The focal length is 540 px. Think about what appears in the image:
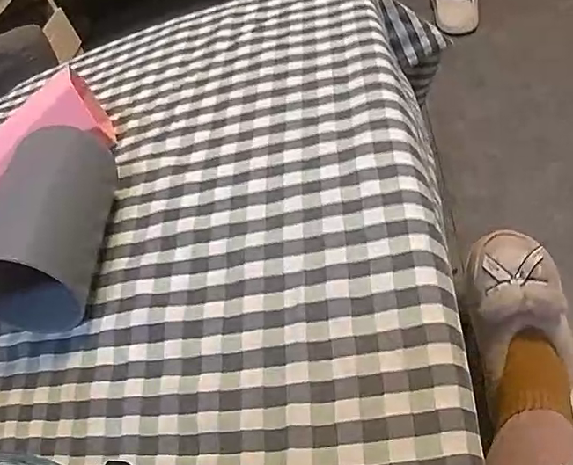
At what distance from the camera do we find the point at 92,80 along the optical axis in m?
0.457

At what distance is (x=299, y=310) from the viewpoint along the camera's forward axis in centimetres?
24.2

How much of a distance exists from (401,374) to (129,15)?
1.891 metres

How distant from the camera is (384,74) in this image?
332 millimetres

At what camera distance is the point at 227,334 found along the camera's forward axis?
0.806ft

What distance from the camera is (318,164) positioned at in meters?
0.297

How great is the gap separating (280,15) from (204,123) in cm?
13.7

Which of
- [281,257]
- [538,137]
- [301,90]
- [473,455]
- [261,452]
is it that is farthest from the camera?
[538,137]

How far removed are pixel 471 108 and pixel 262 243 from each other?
89.4 centimetres

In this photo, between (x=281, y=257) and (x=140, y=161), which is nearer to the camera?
(x=281, y=257)

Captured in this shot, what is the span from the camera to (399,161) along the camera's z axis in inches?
11.04

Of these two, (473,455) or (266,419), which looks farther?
(266,419)

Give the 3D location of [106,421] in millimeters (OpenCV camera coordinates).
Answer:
(-87, 86, 236)

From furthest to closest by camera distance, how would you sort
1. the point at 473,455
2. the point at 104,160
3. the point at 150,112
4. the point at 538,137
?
the point at 538,137
the point at 150,112
the point at 104,160
the point at 473,455

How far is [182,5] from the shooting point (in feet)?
5.596

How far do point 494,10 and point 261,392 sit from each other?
52.26 inches

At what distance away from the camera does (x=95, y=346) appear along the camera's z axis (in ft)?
0.872

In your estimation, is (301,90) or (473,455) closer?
(473,455)

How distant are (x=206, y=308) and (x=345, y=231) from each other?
7.7 cm

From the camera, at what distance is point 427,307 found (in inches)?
8.79

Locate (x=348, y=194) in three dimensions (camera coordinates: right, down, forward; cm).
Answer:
(3.1, -2.0, 27.6)

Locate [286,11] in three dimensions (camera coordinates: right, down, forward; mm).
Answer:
(-3, -186, 429)

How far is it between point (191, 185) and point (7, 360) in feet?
0.492
